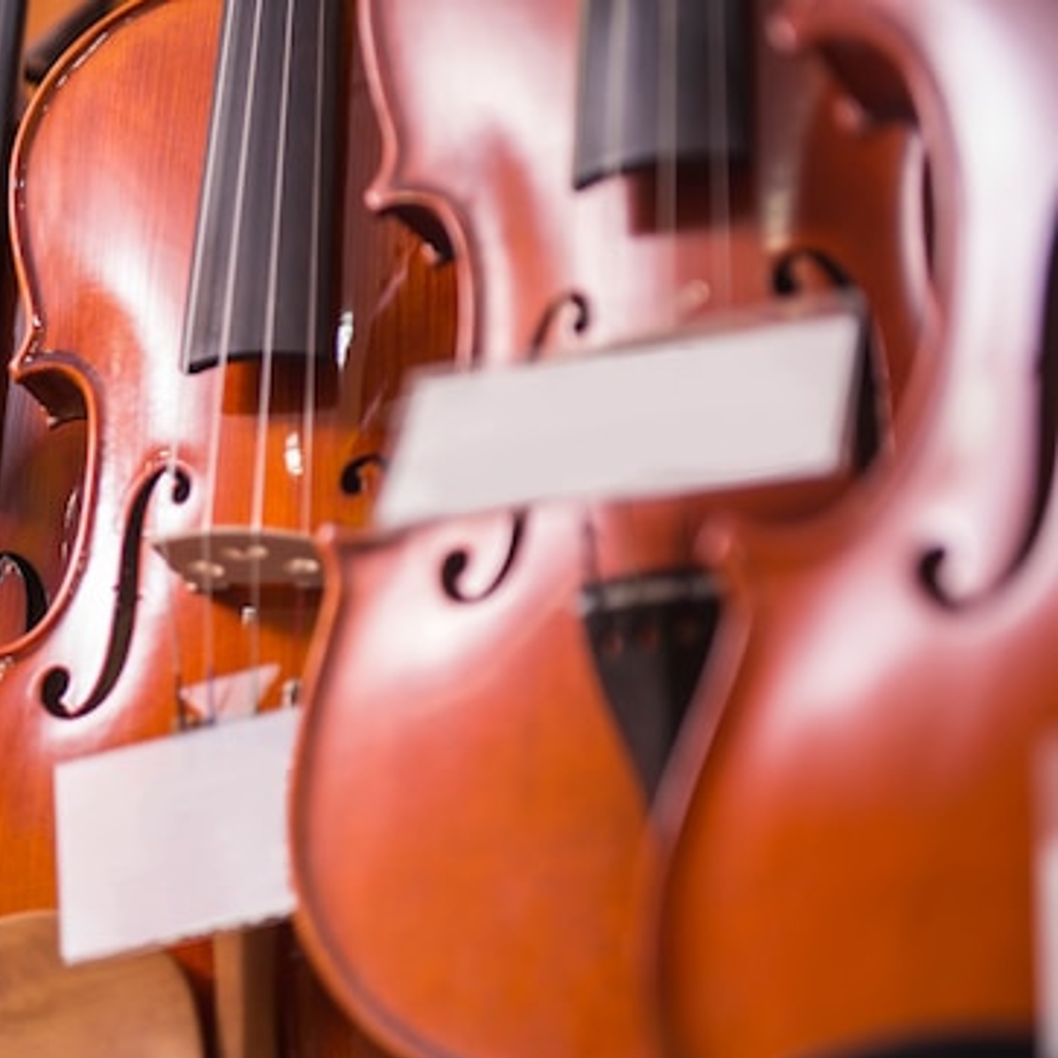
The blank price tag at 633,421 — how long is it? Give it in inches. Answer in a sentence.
The longest measurement of the blank price tag at 633,421 is around 4 inches.
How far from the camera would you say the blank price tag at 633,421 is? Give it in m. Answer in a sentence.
The z-distance from the camera to the blank price tag at 633,421 is 0.67 metres.
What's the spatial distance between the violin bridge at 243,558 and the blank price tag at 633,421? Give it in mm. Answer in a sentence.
The distance from the violin bridge at 243,558 to the blank price tag at 633,421 is 123 millimetres.
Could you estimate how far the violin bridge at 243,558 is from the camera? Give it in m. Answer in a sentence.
The camera sees the violin bridge at 243,558 at a depth of 0.77 metres.
